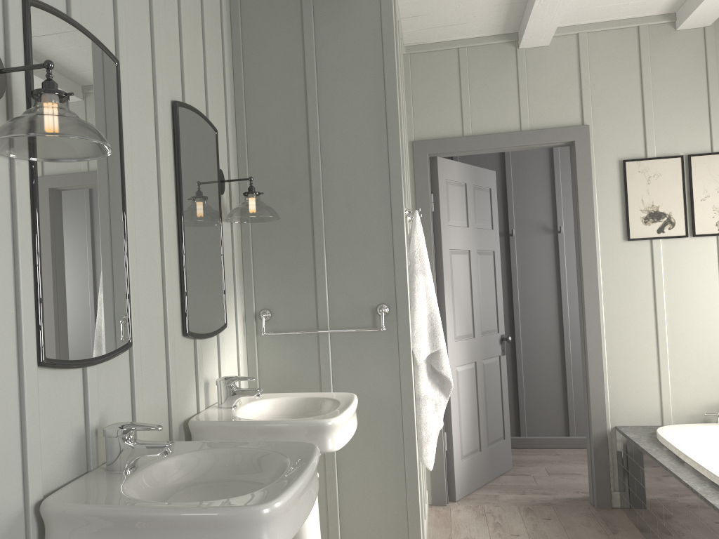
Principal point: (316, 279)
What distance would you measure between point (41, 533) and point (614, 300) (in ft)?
10.5

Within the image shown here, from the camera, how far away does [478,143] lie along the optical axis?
3679mm

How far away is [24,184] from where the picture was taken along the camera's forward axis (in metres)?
1.36

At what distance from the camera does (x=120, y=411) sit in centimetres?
173

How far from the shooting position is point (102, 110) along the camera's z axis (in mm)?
1694

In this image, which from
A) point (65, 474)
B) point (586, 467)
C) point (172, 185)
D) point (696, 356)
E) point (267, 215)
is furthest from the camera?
point (586, 467)

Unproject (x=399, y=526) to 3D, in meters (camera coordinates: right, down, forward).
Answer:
(0.37, 1.10, 2.76)

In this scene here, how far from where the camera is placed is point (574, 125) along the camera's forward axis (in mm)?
3598

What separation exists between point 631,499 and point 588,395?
22.9 inches

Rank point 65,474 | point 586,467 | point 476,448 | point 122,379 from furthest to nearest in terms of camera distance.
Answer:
point 586,467 > point 476,448 > point 122,379 > point 65,474

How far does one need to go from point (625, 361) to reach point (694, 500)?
118 centimetres

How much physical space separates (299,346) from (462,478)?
1.65 m

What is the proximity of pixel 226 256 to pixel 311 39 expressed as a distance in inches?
42.4

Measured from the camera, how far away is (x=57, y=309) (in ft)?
4.74

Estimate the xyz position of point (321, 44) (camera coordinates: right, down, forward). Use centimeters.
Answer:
(2, -108, 285)

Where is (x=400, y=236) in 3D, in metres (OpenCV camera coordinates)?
(0.38, -0.19, 2.76)

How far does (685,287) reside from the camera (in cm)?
348

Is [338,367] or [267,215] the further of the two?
[338,367]

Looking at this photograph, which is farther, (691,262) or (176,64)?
(691,262)

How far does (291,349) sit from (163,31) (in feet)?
4.72

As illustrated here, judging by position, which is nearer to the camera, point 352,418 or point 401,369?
point 352,418

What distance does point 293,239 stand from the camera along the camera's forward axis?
2863 millimetres

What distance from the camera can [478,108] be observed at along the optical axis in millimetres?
3703
